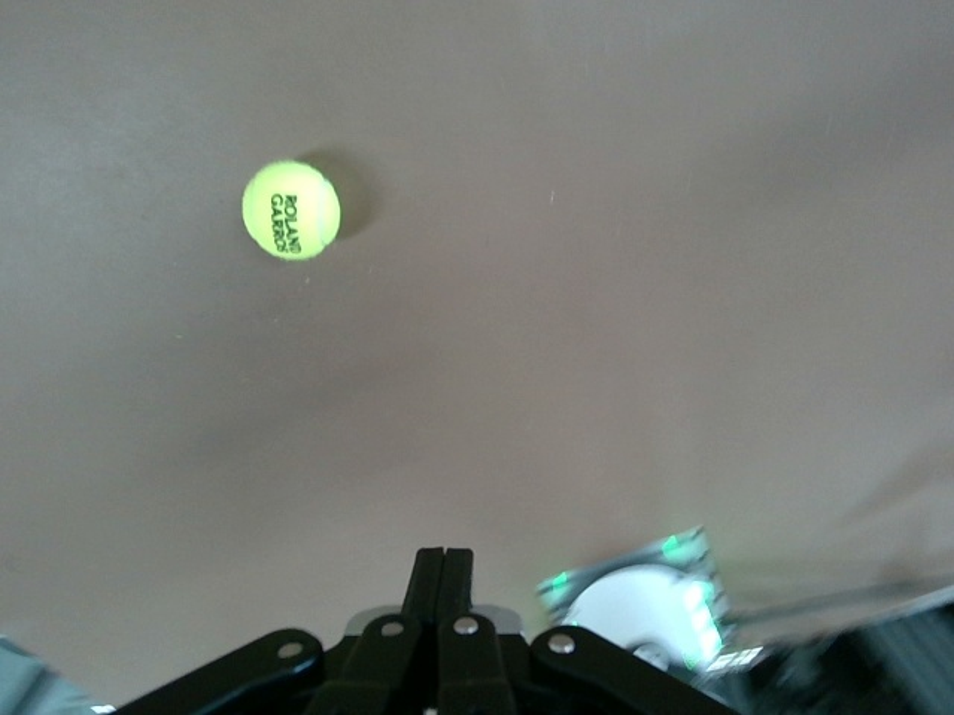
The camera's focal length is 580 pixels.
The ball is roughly 67 mm across.
